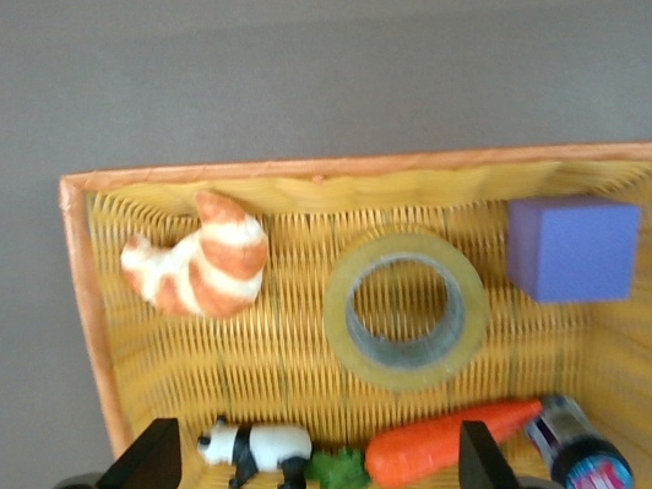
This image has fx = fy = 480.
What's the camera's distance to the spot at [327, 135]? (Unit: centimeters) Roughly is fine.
35 centimeters
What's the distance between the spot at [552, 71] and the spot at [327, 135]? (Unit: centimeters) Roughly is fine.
17 centimeters
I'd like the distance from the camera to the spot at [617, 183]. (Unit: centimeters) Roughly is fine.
31 centimeters
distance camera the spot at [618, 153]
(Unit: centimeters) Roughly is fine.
28 centimeters
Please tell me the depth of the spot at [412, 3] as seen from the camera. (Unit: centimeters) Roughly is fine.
33 centimeters
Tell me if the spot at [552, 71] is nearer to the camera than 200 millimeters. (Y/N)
N
